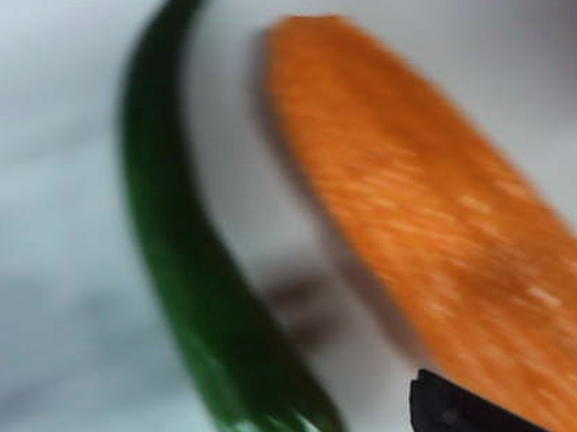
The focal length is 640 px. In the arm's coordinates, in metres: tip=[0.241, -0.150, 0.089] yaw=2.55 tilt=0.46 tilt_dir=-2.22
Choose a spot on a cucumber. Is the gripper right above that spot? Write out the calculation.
Cucumber: pixel (216, 293)
Spot straight below the gripper: (195, 384)
Gap right in the image ≈ 0.005 m
Gap up in the image ≈ 0.023 m
Image right, in the arm's axes = (cos(yaw), sin(yaw)) = (cos(2.55), sin(2.55)) = (-0.830, 0.558)
Image up, in the arm's axes = (-sin(yaw), cos(yaw)) = (-0.558, -0.830)
Move = gap right × image right + gap up × image up = 0.005 × (-0.830, 0.558) + 0.023 × (-0.558, -0.830) = (-0.017, -0.016) m
New position = tip + move = (0.241, -0.150) + (-0.017, -0.016) = (0.224, -0.166) m
Distance to move = √((-0.017)² + (-0.016)²) = 0.023 m
Lined up (within 0.02 m)? 0.023 ≥ 0.02, so no
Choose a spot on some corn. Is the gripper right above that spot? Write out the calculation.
Corn: pixel (442, 250)
Spot straight below the gripper: (195, 384)
Gap right in the image ≈ 0.061 m
Gap up in the image ≈ 0.033 m
Image right, in the arm's axes = (cos(yaw), sin(yaw)) = (cos(2.55), sin(2.55)) = (-0.830, 0.558)
Image up, in the arm's axes = (-sin(yaw), cos(yaw)) = (-0.558, -0.830)
Move = gap right × image right + gap up × image up = 0.061 × (-0.830, 0.558) + 0.033 × (-0.558, -0.830) = (-0.069, 0.007) m
New position = tip + move = (0.241, -0.150) + (-0.069, 0.007) = (0.172, -0.143) m
Distance to move = √((-0.069)² + 0.007²) = 0.069 m
Lined up (within 0.02 m)? 0.069 ≥ 0.02, so no
